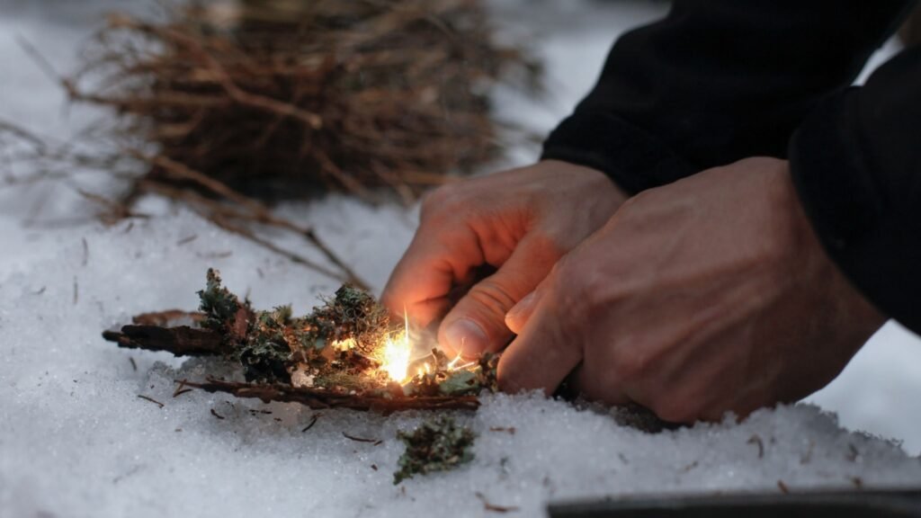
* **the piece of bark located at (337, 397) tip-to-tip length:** 9.5 centimetres
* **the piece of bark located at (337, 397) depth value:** 37.6 centimetres
